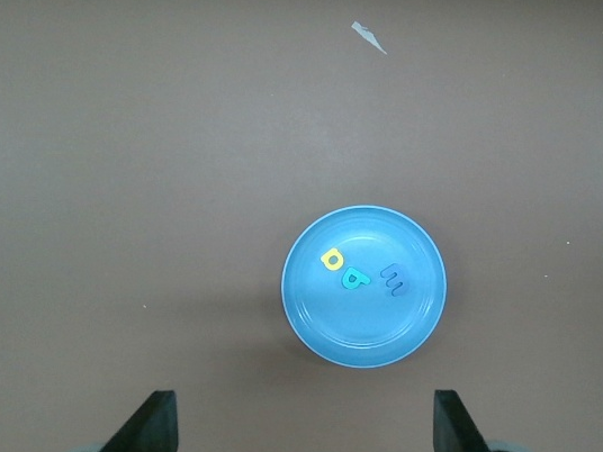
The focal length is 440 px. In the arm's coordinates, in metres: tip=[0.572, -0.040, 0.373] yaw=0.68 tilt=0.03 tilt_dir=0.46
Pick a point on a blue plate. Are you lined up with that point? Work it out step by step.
Blue plate: at (365, 337)
Spot straight below the gripper: (317, 257)
Error right in the image ≈ 0.058 m
Error up in the image ≈ -0.102 m
Image right, in the arm's axes = (cos(yaw), sin(yaw)) = (cos(0.68), sin(0.68)) = (0.778, 0.629)
Image up, in the arm's axes = (-sin(yaw), cos(yaw)) = (-0.629, 0.778)
Move = error right * image right + error up * image up = 0.058 * (0.778, 0.629) + (-0.102) * (-0.629, 0.778) = (0.109, -0.043) m
Target = tip + move = (0.572, -0.040) + (0.109, -0.043) = (0.681, -0.083) m
Distance to move = sqrt(0.109^2 + (-0.043)^2) = 0.117 m
Lined up (within 0.02 m)? 0.117 >= 0.02, so no
